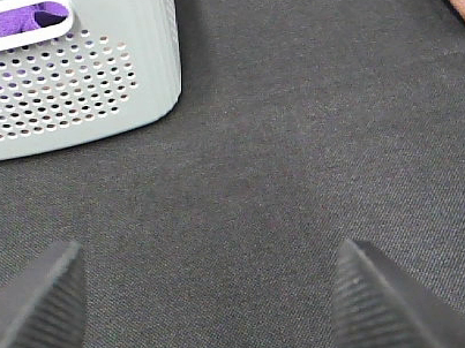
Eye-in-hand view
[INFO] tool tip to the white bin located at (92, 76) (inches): 13
